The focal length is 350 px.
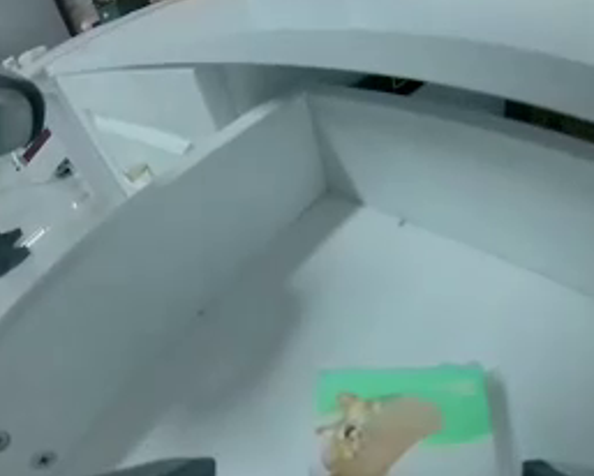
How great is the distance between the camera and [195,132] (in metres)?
0.252

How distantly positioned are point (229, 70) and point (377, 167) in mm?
106

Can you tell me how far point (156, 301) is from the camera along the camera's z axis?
0.614 ft

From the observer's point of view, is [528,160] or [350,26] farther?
[528,160]

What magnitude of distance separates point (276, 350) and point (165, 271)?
7.3 centimetres

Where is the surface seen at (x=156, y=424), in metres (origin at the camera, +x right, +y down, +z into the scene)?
(-0.077, 0.094, 0.163)

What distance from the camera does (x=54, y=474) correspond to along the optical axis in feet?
0.505

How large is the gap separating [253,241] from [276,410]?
0.110 m

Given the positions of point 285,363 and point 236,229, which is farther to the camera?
point 236,229

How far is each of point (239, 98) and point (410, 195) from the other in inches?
4.76

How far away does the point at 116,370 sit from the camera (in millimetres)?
178

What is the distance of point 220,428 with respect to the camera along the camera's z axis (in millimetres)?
153

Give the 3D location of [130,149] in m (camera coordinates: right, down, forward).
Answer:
(-0.189, -0.103, 0.390)

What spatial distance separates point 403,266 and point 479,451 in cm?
11.4

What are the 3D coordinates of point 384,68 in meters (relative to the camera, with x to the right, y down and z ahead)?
(0.028, -0.058, 0.112)

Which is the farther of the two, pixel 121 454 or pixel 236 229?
pixel 236 229

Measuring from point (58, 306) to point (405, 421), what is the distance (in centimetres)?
16.0

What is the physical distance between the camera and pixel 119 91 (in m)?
0.306

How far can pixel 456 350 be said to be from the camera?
5.91 inches

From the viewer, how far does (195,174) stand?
18.3cm

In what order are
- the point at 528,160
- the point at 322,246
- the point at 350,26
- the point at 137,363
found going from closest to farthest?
the point at 350,26, the point at 528,160, the point at 137,363, the point at 322,246

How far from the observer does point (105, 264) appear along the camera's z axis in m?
0.161

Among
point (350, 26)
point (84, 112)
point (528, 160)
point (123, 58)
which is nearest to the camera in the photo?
point (350, 26)
